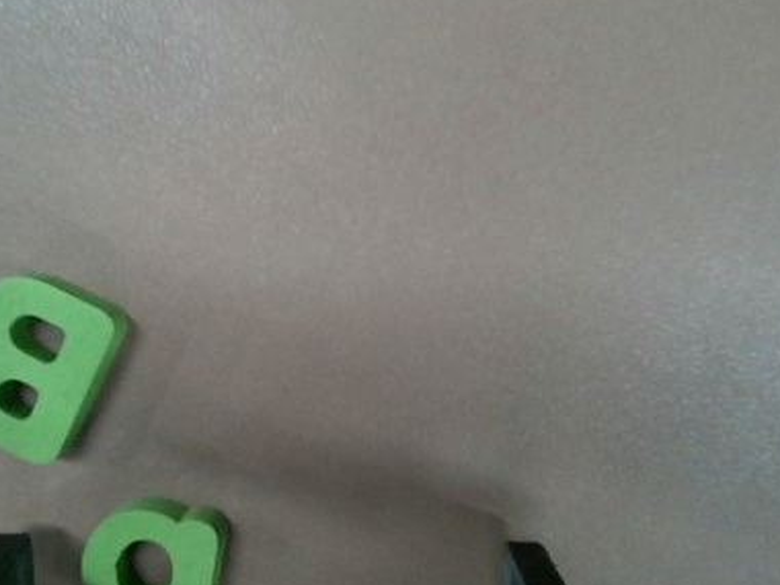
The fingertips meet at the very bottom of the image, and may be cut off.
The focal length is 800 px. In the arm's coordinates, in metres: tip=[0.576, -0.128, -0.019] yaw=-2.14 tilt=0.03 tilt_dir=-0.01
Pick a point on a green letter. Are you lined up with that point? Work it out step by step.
Green letter: at (27, 397)
Spot straight below the gripper: (268, 578)
Gap right in the image ≈ -0.043 m
Gap up in the image ≈ 0.041 m
Image right, in the arm's axes = (cos(yaw), sin(yaw)) = (cos(-2.14), sin(-2.14)) = (-0.539, -0.842)
Image up, in the arm's axes = (-sin(yaw), cos(yaw)) = (0.842, -0.539)
Move = gap right * image right + gap up * image up = -0.043 * (-0.539, -0.842) + 0.041 * (0.842, -0.539) = (0.058, 0.014) m
Target = tip + move = (0.576, -0.128) + (0.058, 0.014) = (0.634, -0.114) m
Distance to move = sqrt(0.058^2 + 0.014^2) = 0.060 m
Lined up (within 0.02 m)? 0.060 >= 0.02, so no
